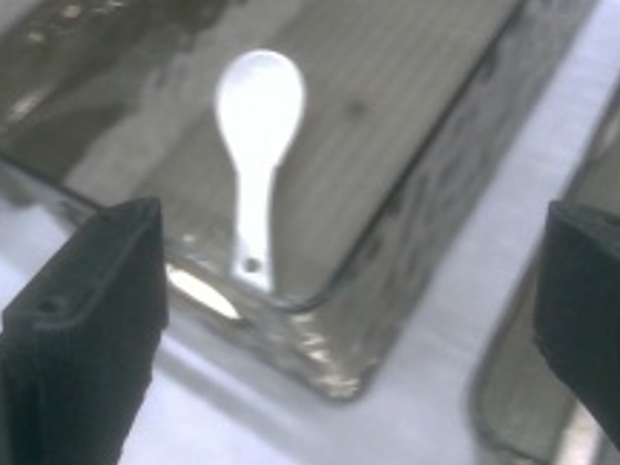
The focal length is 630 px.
Input: Which is closer: the spot at column 190, row 457, the spot at column 210, row 185? Reply in plain English.
Output: That's the spot at column 190, row 457.
Input: Depth reading at the spot at column 274, row 107? Round it. Reply in plain English.
Output: Maybe 29 centimeters.
Input: depth of the spot at column 564, row 420
Round it. Reply in plain English.
Output: It's about 21 centimeters away.
Input: From the viewpoint of this shot, is the spot at column 345, row 308 under 7.9 centimeters away?
Output: Nope.
